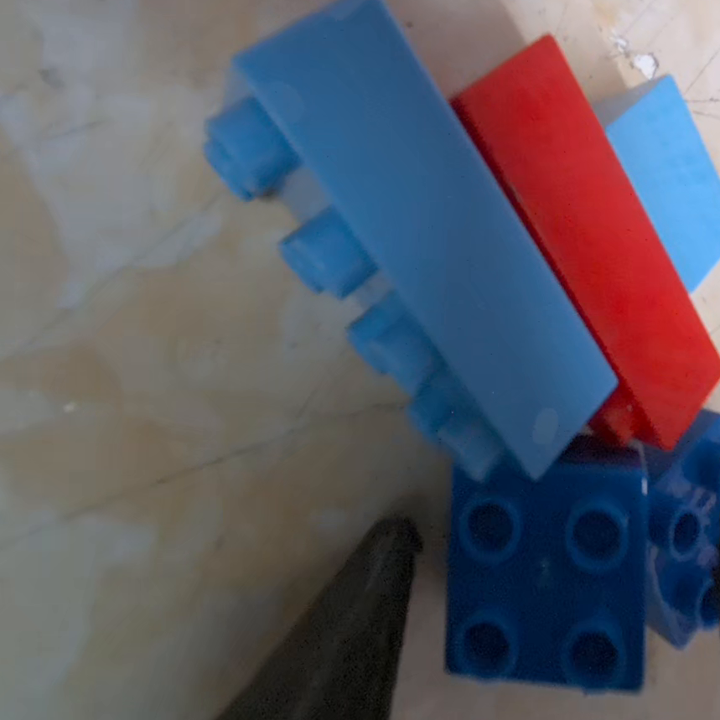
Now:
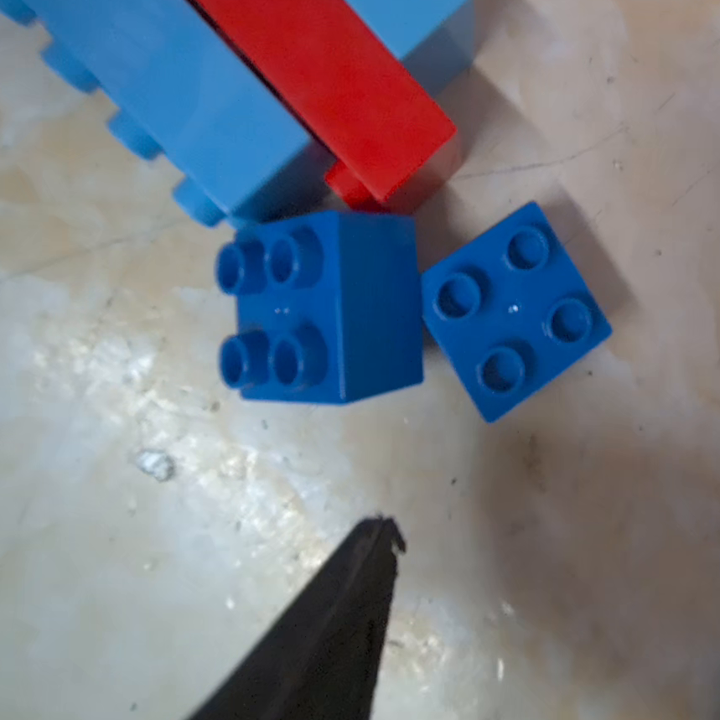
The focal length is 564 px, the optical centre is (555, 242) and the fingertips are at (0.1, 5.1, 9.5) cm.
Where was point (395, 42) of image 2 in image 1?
[686, 280]
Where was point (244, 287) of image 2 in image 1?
[520, 552]
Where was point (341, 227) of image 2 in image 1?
[648, 486]
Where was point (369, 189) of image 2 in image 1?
[657, 431]
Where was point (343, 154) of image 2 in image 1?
[644, 400]
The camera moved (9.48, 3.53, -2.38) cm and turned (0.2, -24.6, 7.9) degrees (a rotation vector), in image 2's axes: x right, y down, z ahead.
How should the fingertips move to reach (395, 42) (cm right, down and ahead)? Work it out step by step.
Same point in image 1: (686, 280)
Lens distortion: small
With the camera's turn undone = (686, 280) rotated by (-0.2, 24.6, -7.9) degrees = (995, 249)
Parallax in x = 995 - 395 = 600 px
Pixels from centre = 995 - 555 = 440 px
Depth = (focal length · move right - pixels from centre · move ahead) / parallax = (564 · 9.48 - 440 · (-2.38)) / 600 = (5346.72 - (-1047.2)) / 600 = 6393.92 / 600 = 10.7 cm
Right of the camera ≈ -3.1 cm
Down from the camera ≈ -3.5 cm
Offset = (right, down, depth) - fingertips = (-3.1, -3.5, 10.7) - (0.1, 5.1, 9.5) = (-3.2, -8.6, 1.2) cm
Between the fingers? no
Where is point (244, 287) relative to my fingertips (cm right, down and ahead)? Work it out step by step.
Same point in image 1: (520, 552)
Lens distortion: small
With the camera's turn undone = (520, 552) rotated by (-0.2, 24.6, -7.9) degrees = (821, 566)
Parallax in x = 821 - 244 = 577 px
Pixels from centre = 821 - 555 = 266 px
Depth = (focal length · move right - pixels from centre · move ahead) / parallax = (564 · 9.48 - 266 · (-2.38)) / 577 = (5346.72 - (-633.08)) / 577 = 5979.8 / 577 = 10.4 cm
Right of the camera = (x - centre x) · depth / focal length = (244 - 555) · 10.4 / 564 = -5.7 cm
Down from the camera = (y - centre y) · depth / focal length = (287 - 242) · 10.4 / 564 = 0.8 cm
Offset = (right, down, depth) - fingertips = (-5.7, 0.8, 10.4) - (0.1, 5.1, 9.5) = (-5.8, -4.3, 0.9) cm
Between the fingers? no
